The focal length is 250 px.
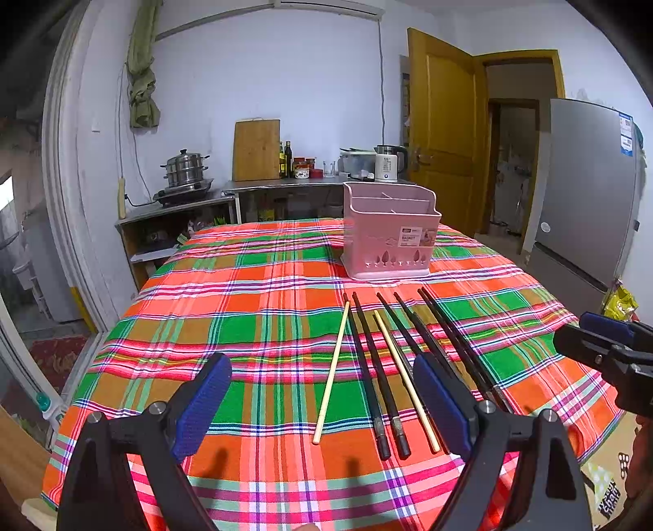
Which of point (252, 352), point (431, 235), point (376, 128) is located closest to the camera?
point (252, 352)

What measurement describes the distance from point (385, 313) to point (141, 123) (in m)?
1.911

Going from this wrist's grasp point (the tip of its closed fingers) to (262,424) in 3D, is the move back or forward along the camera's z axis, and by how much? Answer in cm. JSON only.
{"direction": "forward", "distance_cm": 5.1}

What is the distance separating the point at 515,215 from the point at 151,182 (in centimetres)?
467.9

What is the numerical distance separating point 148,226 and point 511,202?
4.512 metres

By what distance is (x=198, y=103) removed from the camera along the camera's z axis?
1.231 m

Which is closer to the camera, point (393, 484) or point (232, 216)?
point (393, 484)

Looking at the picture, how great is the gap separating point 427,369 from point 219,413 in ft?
0.587

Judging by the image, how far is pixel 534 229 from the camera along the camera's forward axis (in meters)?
2.167

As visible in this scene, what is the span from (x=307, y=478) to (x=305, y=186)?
53.60 inches

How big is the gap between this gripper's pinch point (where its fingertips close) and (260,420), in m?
0.110

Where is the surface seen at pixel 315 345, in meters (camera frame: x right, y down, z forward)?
(-0.009, 0.065, 0.268)

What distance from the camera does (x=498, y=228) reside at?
3.036m

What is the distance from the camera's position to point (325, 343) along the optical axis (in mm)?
269

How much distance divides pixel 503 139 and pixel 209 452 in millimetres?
4206

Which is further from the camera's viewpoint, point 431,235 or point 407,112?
point 407,112

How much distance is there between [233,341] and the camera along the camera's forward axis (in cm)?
26.9

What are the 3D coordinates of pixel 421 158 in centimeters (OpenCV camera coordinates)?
(68.1, -88.5, 148.9)

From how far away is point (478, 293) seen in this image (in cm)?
35.1

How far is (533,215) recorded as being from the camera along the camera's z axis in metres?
2.115

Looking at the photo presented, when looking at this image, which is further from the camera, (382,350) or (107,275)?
(107,275)

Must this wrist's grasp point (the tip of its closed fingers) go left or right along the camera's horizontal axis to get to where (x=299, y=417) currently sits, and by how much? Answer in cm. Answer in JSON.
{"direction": "left", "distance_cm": 2.0}

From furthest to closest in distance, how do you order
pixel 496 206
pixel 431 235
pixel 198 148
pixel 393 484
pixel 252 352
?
pixel 496 206, pixel 198 148, pixel 431 235, pixel 252 352, pixel 393 484

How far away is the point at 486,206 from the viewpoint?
281.8cm

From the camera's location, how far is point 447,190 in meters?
1.679

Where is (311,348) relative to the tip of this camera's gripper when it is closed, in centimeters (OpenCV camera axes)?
(-1.3, 3.2, 13.4)

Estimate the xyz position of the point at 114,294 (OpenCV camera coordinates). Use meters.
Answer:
(-1.182, 0.049, 1.053)
